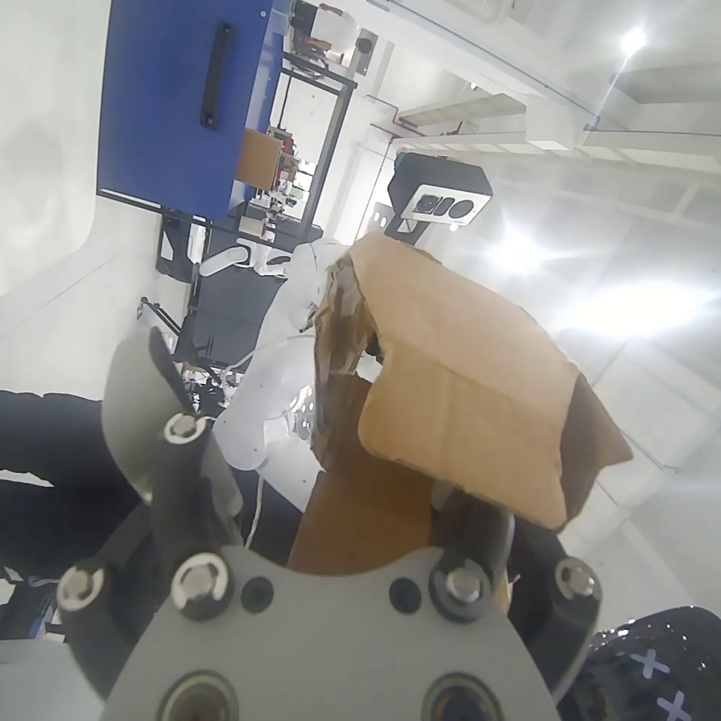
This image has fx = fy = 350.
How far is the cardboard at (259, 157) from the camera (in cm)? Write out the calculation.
True size ≈ 8.6 cm
Endpoints: (253, 186), (265, 134)
Size in the image = √((265 − 253)² + (186 − 134)²) = 53 px
Depth = focal length × true size ÷ size in the image = 350 × 8.6 ÷ 53 = 56.8 cm
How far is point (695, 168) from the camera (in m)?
3.925
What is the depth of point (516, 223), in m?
6.204
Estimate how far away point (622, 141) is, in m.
4.475
